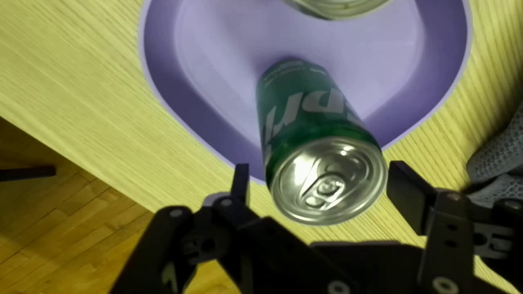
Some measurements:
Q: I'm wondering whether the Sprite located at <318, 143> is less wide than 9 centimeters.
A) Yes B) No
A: A
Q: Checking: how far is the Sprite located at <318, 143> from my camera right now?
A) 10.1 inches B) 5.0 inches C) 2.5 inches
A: B
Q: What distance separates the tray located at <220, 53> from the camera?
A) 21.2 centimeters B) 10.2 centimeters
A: A
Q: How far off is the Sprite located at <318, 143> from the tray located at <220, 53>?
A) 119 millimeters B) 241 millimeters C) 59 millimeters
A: A
